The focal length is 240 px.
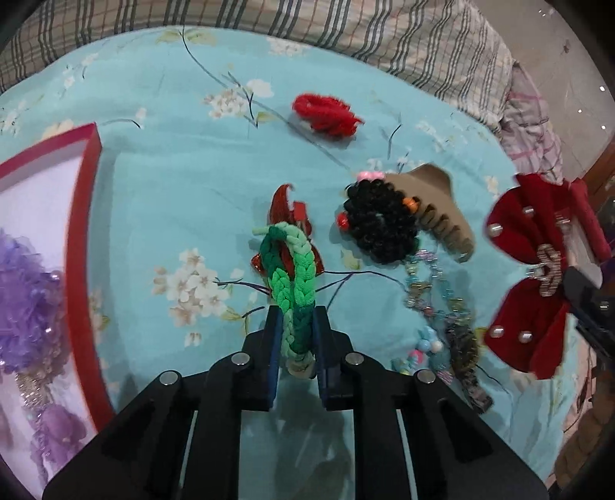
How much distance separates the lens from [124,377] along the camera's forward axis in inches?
3.55

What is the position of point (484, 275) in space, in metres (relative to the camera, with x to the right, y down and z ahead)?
(0.186, 0.023, 0.179)

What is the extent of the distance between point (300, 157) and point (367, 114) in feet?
0.368

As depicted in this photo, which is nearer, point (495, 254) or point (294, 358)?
point (294, 358)

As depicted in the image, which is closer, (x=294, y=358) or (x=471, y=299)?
(x=294, y=358)

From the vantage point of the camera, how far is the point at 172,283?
0.404 feet

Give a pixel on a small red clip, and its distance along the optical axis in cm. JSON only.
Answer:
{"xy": [286, 210], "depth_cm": 15.3}

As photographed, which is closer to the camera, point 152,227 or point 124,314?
point 124,314

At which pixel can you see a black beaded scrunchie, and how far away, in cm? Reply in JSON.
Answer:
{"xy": [378, 225], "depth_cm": 15.9}

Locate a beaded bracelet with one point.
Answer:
[430, 300]

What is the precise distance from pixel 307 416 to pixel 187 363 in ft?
0.241

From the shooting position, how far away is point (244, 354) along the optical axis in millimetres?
80

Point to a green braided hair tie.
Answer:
[292,281]

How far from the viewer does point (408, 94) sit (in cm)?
29.2

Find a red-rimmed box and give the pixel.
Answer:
(82, 231)

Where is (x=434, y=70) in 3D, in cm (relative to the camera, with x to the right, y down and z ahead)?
(29.4, -38.6, 32.7)

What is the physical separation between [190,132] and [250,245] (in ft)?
0.386

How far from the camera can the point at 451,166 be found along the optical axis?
0.771 feet

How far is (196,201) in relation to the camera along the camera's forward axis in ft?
0.501

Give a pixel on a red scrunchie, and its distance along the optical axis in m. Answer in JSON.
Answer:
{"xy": [326, 114], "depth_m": 0.189}

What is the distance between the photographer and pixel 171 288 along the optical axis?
4.80 inches

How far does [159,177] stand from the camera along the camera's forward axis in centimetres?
14.9

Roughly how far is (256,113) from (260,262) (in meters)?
0.152
